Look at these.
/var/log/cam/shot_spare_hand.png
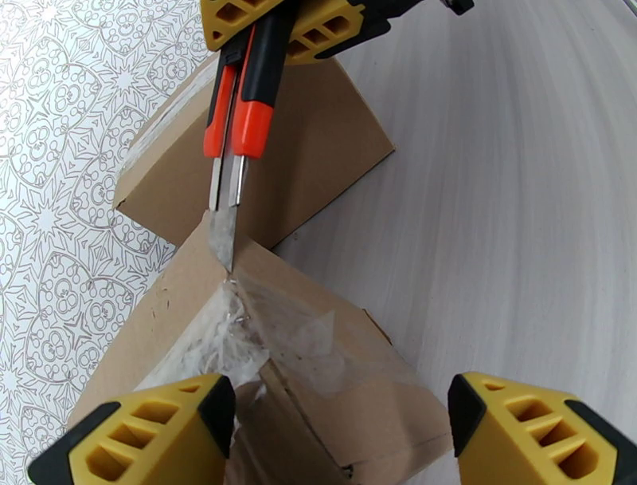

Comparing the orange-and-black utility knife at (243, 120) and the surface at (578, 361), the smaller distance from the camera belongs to the orange-and-black utility knife at (243, 120).
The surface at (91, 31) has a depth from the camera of 33 cm.
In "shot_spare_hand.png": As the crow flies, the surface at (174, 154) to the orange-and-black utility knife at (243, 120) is 16 cm.
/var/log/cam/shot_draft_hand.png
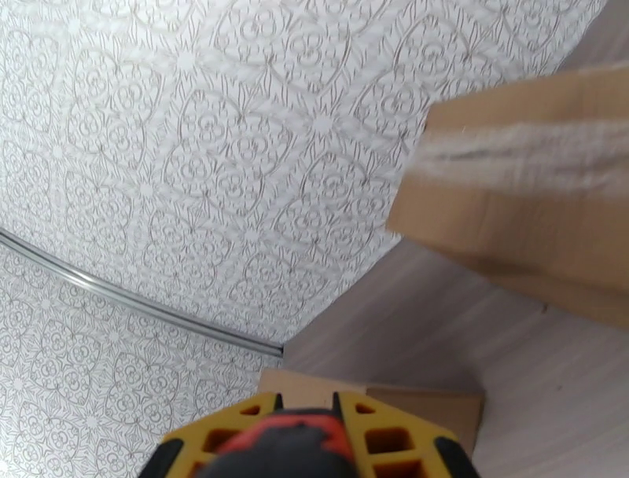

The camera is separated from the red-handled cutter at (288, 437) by 6 cm.
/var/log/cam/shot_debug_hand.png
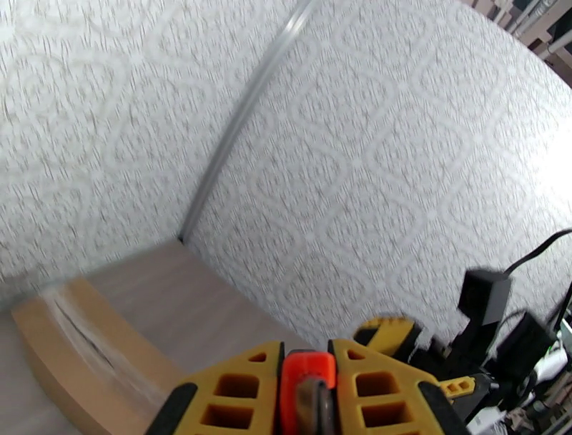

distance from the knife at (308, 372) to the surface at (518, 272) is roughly 79 cm
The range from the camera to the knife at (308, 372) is 6 cm.
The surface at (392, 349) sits 27 cm from the camera.
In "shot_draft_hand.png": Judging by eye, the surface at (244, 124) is 43 cm from the camera.
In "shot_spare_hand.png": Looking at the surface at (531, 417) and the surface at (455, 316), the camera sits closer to the surface at (531, 417).
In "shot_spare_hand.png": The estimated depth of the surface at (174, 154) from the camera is 24 cm.
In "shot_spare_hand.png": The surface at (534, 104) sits 27 cm from the camera.
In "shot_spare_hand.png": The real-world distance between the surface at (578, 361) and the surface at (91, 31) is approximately 71 cm.
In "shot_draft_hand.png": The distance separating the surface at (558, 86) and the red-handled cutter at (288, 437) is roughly 23 cm.
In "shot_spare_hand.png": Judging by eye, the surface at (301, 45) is 13 cm from the camera.
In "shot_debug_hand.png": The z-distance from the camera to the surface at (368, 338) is 26 cm.
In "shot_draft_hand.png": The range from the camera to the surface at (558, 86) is 14 cm.
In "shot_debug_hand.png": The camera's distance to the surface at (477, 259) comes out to 63 cm.
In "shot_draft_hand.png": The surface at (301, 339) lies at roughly 74 cm from the camera.
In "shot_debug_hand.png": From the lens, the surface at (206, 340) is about 54 cm away.
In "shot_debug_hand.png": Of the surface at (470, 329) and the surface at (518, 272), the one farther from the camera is the surface at (518, 272).
